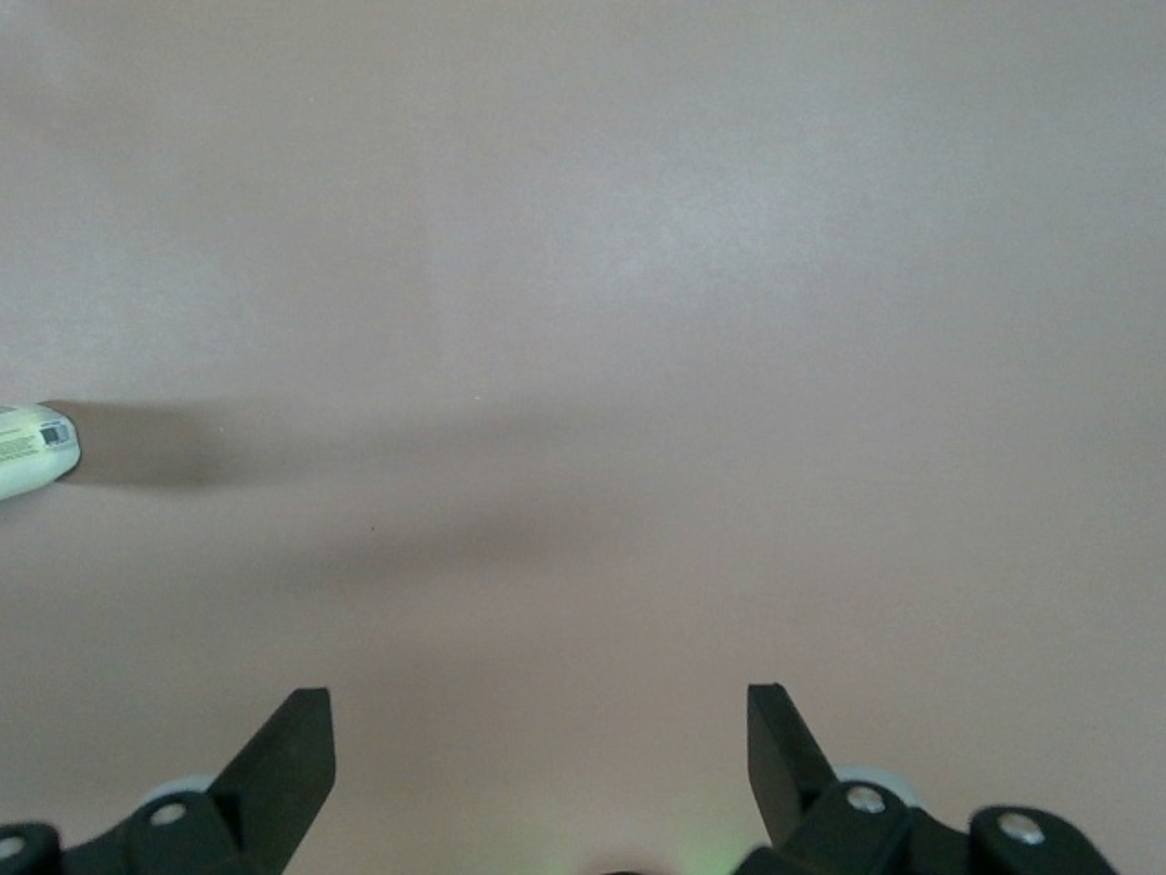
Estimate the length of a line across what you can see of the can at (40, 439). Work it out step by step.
True span: about 7.1 cm
Edge pixels: (40, 405), (40, 487)
Apparent span = 487 - 405 = 82 px
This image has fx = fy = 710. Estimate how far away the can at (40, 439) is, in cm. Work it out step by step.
Distance = focal length * true span / apparent span = 710 * 7.1 / 82 = 61.5 cm
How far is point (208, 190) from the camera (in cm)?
58.7
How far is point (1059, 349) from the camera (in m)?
0.610
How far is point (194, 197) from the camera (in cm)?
58.8
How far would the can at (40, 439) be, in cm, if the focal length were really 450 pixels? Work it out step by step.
Distance = focal length * true span / apparent span = 450 * 7.1 / 82 = 39.0 cm
